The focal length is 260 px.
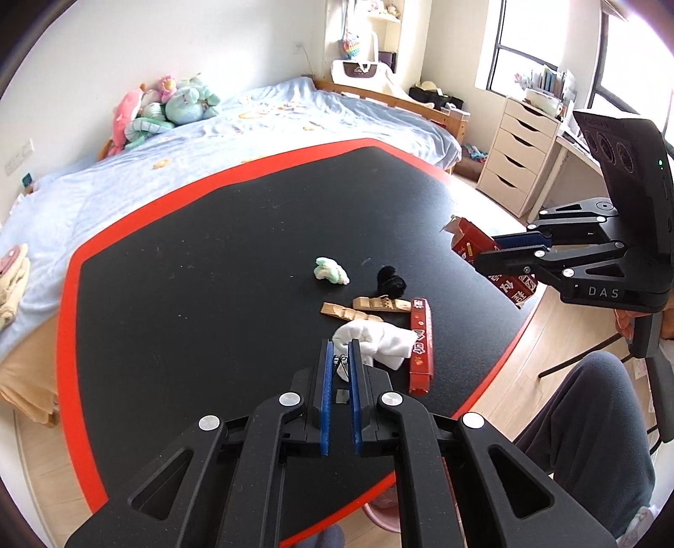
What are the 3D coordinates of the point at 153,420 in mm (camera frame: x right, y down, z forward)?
(-165, 119, 161)

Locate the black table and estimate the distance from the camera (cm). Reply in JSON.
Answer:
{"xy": [190, 274], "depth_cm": 26.6}

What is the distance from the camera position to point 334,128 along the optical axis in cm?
79.4

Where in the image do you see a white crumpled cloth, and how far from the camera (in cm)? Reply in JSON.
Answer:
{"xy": [378, 342], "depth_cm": 19.7}

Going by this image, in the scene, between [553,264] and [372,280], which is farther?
[372,280]

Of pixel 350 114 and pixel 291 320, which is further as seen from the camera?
pixel 350 114

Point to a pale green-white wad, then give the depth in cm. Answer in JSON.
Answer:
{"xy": [331, 272], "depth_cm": 25.8}

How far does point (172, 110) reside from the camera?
794 millimetres

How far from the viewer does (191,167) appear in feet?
1.885

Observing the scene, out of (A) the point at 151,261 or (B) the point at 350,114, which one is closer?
(A) the point at 151,261

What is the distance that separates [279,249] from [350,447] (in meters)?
0.223

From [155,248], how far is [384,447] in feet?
1.195

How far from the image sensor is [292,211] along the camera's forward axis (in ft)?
1.133

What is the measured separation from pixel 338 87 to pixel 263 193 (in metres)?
1.257

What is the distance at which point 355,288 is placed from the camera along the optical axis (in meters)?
0.268

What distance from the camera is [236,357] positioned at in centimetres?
21.1

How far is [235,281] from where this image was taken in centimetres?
26.4

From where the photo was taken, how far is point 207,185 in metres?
0.392

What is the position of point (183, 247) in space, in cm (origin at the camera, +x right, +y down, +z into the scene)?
(-20.5, -5.0, 29.3)

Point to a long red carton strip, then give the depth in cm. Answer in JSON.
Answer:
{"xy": [422, 345], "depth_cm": 21.4}

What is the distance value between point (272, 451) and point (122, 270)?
1.155ft
